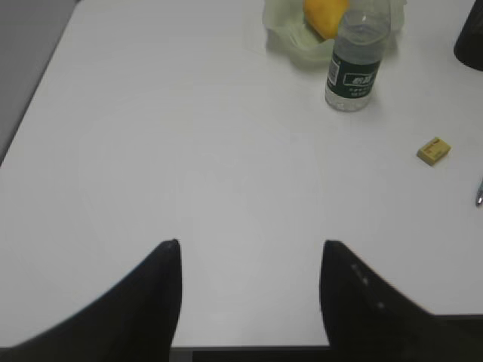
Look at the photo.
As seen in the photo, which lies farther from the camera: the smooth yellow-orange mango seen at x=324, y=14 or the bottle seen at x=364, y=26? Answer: the smooth yellow-orange mango
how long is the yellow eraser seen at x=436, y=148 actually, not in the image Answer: 33 millimetres
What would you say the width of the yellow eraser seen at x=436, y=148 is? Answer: 22 millimetres
